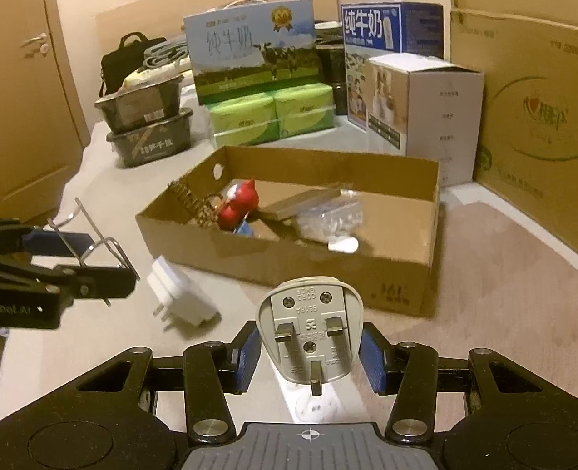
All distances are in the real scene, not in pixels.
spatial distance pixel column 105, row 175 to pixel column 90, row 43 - 124.3 cm.
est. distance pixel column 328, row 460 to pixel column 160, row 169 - 69.2 cm.
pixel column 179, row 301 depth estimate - 28.6 cm.
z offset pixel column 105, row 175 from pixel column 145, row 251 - 25.5 cm.
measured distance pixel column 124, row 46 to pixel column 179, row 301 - 162.1 cm.
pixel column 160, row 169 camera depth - 66.0 cm.
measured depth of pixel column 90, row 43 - 133.6 cm.
